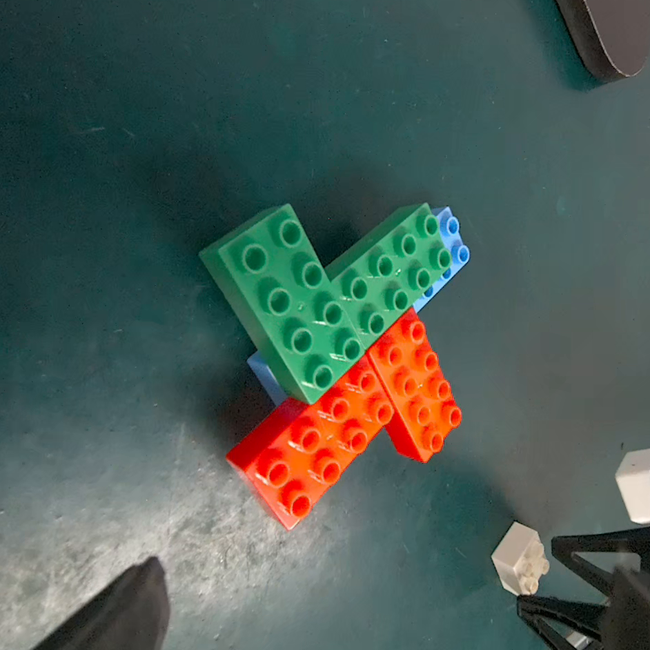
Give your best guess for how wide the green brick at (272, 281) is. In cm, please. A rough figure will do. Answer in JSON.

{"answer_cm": 3}

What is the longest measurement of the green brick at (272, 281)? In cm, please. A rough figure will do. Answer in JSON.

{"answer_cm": 6}

